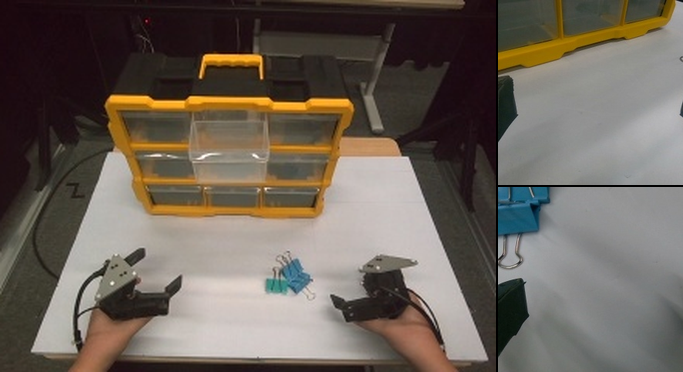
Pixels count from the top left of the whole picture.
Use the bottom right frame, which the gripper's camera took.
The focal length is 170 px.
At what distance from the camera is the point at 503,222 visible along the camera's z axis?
0.12m

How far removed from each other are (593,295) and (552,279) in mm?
31

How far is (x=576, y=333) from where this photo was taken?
0.10 m

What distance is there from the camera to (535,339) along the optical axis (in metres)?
0.10

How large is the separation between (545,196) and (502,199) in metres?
0.03

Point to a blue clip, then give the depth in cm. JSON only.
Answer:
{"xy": [504, 219], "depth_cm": 11.7}

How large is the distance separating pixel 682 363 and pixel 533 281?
0.10 m

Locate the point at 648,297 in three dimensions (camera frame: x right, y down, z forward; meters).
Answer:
(0.038, 0.012, 0.108)

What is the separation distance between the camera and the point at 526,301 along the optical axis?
0.09 meters

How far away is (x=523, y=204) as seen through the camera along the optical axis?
11.2cm

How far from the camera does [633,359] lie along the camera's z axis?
9.5 centimetres

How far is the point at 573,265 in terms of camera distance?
0.391 feet

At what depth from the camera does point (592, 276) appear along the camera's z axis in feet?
0.38

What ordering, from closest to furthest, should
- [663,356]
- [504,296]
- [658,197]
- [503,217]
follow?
1. [504,296]
2. [663,356]
3. [503,217]
4. [658,197]

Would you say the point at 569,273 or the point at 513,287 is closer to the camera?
the point at 513,287

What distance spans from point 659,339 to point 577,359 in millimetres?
49

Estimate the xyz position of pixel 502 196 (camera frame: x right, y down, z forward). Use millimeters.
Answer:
(-69, -65, 132)

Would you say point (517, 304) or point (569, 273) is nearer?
point (517, 304)
